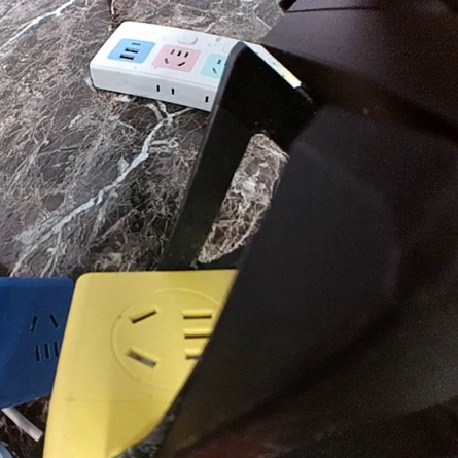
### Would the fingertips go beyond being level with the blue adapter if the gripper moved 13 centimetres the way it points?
Yes

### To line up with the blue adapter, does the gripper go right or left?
Left

